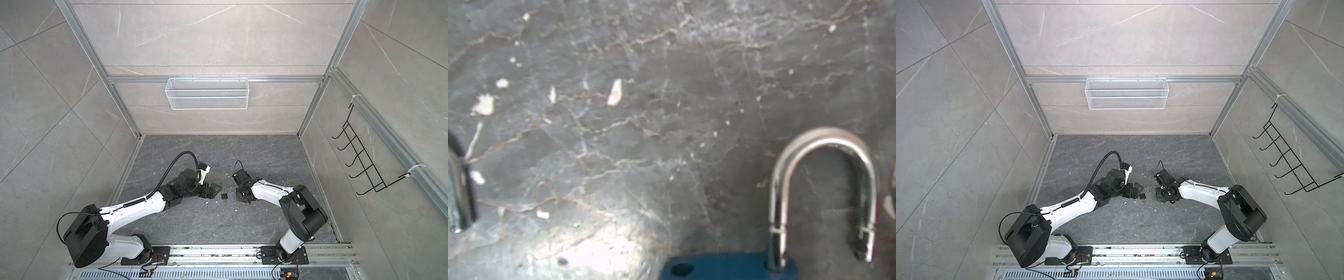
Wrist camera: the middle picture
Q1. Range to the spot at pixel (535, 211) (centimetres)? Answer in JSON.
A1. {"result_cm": 10.3}

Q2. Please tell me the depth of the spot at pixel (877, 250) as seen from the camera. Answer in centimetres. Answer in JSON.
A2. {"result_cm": 8.6}

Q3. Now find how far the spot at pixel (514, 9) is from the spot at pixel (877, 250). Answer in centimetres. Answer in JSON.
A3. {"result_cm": 12.1}

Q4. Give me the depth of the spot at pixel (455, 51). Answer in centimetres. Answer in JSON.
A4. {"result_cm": 9.9}

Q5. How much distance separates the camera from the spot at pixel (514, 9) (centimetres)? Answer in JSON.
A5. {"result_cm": 9.3}

